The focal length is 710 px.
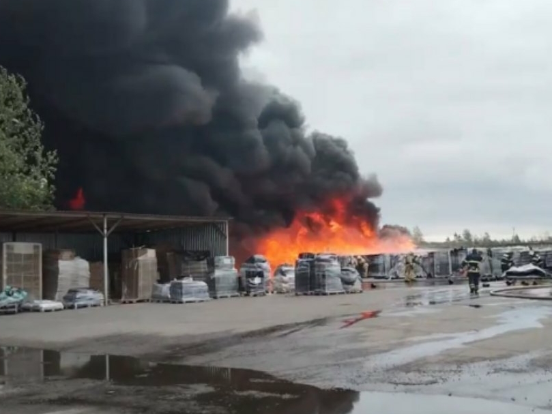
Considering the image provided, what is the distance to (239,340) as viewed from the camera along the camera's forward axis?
11.4 meters

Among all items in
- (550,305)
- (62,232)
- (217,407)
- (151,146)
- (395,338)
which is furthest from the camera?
(151,146)

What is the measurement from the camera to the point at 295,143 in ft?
124

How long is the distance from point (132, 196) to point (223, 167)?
14.8 ft

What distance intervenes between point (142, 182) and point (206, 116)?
432 centimetres

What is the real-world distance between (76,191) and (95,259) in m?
8.62

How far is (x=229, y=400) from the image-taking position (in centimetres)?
703

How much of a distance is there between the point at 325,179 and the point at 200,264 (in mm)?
17284

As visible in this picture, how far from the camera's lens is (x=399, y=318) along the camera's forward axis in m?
13.5

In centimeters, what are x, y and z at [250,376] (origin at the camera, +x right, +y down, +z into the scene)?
(-30, 198, 834)

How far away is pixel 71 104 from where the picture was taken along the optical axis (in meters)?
31.4

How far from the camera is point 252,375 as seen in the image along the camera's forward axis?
8379 millimetres

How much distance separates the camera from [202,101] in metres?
31.6

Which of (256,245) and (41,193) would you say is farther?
(256,245)

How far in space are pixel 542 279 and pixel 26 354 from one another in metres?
21.7

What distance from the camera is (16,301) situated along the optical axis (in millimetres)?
18647

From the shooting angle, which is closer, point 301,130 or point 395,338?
point 395,338

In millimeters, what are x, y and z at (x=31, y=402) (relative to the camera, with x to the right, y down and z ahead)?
(-2485, 1980, 7172)

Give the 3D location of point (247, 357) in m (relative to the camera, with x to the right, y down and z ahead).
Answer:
(-0.39, 2.05, 9.73)

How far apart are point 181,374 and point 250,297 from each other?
1410cm

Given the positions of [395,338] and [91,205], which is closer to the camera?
[395,338]

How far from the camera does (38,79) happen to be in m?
31.6

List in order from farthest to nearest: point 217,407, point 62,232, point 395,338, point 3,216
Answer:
point 62,232, point 3,216, point 395,338, point 217,407
